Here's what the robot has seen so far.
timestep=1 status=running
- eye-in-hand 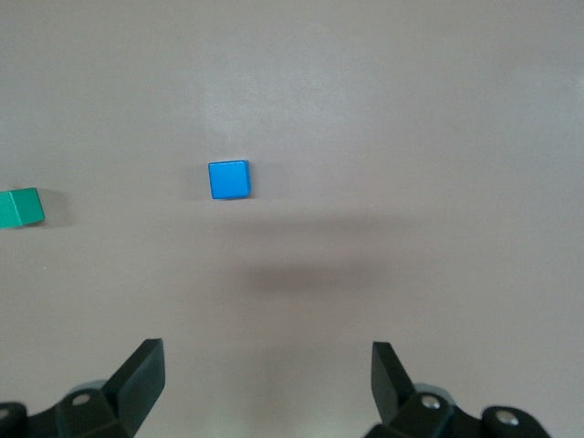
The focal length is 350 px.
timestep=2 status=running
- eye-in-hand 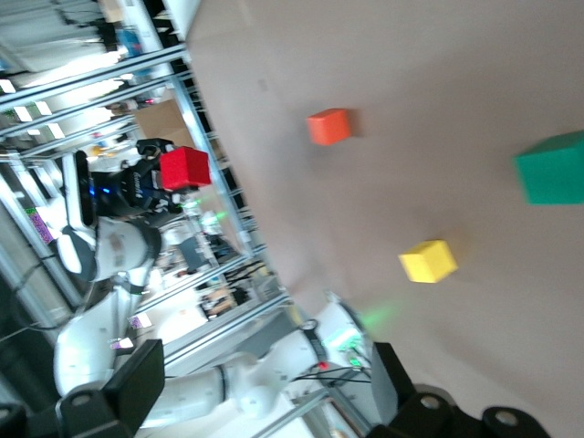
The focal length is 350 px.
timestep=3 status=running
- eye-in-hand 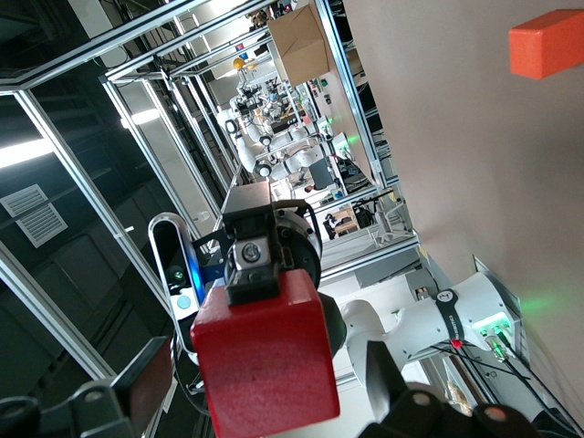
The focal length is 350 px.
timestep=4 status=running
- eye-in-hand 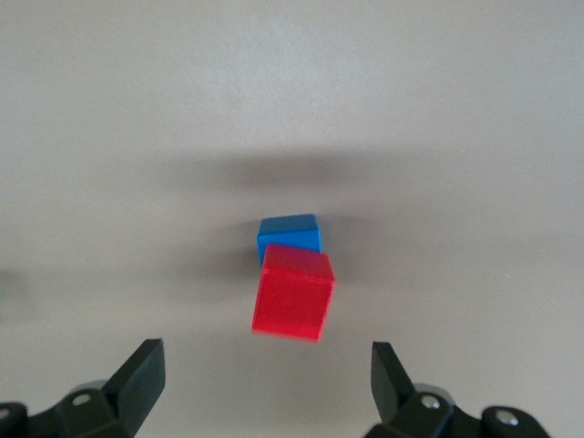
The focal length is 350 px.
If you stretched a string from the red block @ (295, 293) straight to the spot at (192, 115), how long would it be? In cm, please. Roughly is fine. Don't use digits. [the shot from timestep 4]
eighteen centimetres

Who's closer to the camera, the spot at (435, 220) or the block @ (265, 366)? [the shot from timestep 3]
the block @ (265, 366)

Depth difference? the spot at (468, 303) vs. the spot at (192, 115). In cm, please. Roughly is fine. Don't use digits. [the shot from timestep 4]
five centimetres

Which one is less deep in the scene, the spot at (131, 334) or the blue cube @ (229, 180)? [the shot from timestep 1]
the blue cube @ (229, 180)

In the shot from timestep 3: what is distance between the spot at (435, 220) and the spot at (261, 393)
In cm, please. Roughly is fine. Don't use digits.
one hundred eleven centimetres

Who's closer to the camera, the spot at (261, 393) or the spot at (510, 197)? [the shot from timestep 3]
the spot at (261, 393)

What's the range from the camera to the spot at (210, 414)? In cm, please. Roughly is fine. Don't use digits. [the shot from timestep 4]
thirty-nine centimetres

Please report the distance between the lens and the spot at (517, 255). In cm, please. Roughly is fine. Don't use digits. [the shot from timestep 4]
thirty-four centimetres

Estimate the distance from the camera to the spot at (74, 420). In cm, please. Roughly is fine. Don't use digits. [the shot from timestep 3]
ten centimetres

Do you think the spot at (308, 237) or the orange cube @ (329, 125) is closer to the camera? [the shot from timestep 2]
the orange cube @ (329, 125)

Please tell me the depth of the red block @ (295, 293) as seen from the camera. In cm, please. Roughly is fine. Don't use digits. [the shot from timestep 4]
twenty-four centimetres

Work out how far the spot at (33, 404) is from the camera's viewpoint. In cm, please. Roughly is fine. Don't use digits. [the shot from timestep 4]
thirty-eight centimetres

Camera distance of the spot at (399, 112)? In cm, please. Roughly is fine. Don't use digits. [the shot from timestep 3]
one hundred nine centimetres

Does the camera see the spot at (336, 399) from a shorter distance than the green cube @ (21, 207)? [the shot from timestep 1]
no

